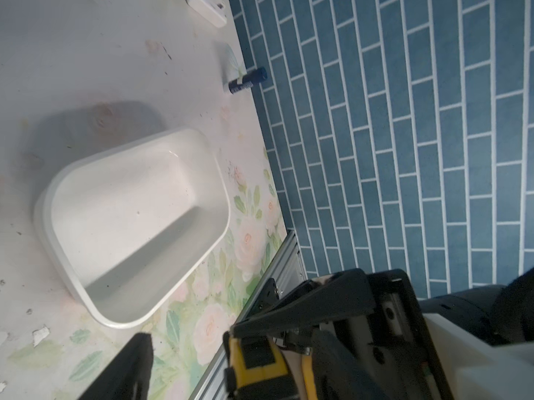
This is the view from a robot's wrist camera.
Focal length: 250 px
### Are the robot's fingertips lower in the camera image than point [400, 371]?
No.

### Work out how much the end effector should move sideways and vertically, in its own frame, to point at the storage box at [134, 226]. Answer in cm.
12.8 centimeters to the left, 9.5 centimeters down.

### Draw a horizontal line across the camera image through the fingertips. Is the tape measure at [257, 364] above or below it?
Below.

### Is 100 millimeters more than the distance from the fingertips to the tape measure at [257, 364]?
Yes.

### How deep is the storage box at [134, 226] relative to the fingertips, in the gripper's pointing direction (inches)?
8.4 inches.

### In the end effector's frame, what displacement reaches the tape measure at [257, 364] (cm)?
1.4 centimeters to the right, 5.0 centimeters down, 1.9 centimeters forward.

